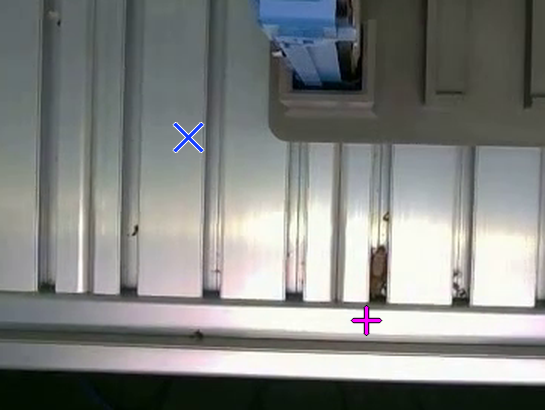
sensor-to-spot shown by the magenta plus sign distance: 285 millimetres
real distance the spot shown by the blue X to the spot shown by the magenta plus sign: 122 millimetres
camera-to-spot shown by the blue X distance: 290 millimetres
